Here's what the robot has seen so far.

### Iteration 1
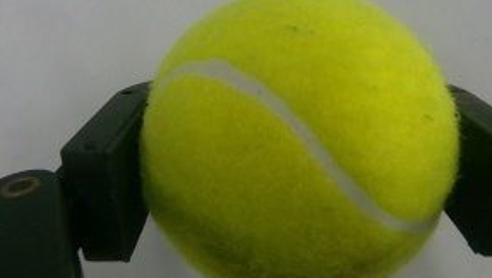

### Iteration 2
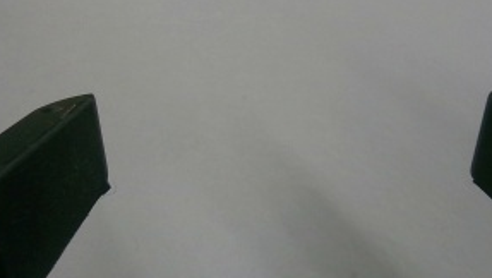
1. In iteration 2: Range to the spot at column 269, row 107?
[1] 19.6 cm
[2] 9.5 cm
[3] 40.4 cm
1
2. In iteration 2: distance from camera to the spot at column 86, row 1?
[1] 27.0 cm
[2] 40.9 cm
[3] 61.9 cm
1
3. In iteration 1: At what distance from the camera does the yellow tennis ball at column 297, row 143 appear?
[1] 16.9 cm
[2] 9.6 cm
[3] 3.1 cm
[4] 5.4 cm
4
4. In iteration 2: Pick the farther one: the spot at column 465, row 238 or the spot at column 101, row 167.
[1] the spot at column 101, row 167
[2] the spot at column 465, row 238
2
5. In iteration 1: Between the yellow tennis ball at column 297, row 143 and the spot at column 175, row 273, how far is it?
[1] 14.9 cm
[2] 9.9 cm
2
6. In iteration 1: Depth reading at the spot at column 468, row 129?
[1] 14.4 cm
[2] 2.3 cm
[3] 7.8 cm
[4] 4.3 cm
3
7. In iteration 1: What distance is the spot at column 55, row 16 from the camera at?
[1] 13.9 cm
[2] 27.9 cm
1
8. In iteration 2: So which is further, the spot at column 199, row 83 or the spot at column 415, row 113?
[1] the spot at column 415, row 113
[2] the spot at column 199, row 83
2
